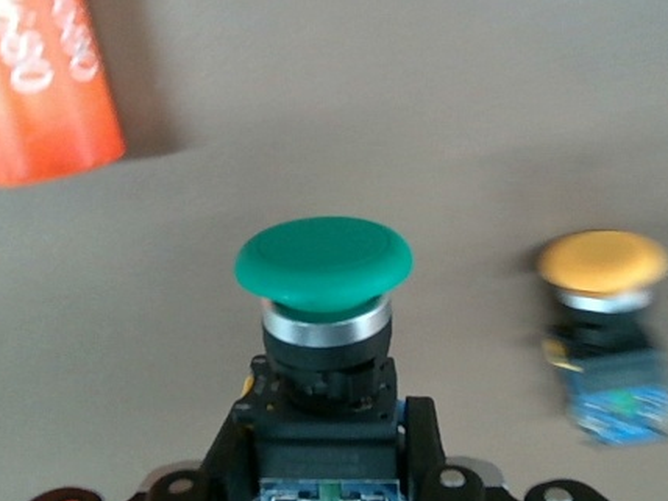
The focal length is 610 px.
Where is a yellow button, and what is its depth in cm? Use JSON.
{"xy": [593, 262], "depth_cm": 21.5}
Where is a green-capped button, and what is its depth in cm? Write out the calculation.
Location: (316, 266)
Edge pixels: (236, 266), (411, 266)
Span in pixels = 411 − 236 = 175 px
Physical span ≈ 3.8 cm
Distance from the camera = focal length × physical span / span in pixels = 610 × 3.8 / 175 = 13.2 cm
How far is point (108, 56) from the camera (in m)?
0.23
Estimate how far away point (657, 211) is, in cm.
23.1
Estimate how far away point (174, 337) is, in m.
0.26
